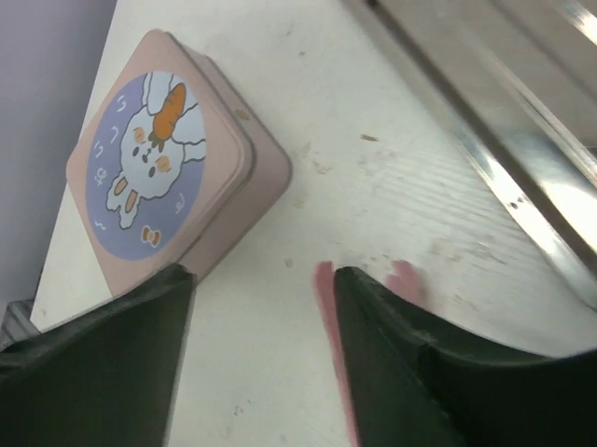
In the depth comparison of the surface at (193, 28) and the surface at (539, 167), the closer one is the surface at (539, 167).
Seen from the camera, the surface at (396, 270) lies at a depth of twenty-seven centimetres.
From the look of it, the surface at (491, 172) is twenty-five centimetres from the camera.
In the real scene, the surface at (396, 270) and the surface at (491, 172) are separated by eight centimetres, point to point.
The estimated depth of the surface at (281, 258) from the camera is thirty-two centimetres.
The vector from the surface at (539, 167) to the surface at (566, 318) has a length of eight centimetres.
The surface at (566, 318) appears at a camera distance of twenty-two centimetres.
